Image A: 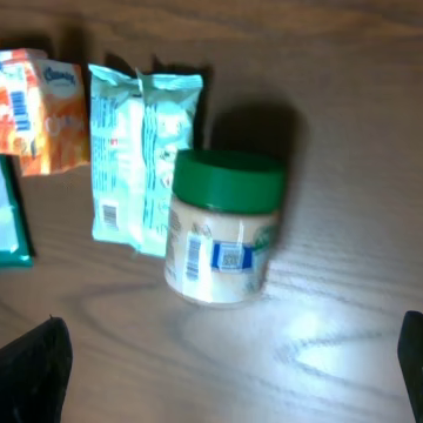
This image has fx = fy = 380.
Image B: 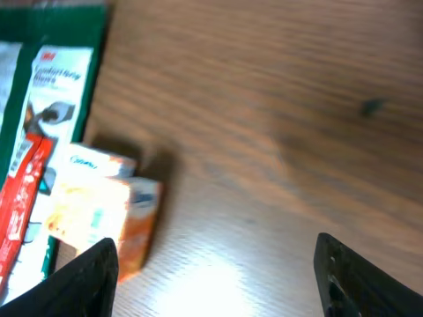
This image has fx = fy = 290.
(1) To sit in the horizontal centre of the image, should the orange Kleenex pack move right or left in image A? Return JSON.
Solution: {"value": "right"}
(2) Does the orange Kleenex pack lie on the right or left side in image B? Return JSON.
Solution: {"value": "left"}
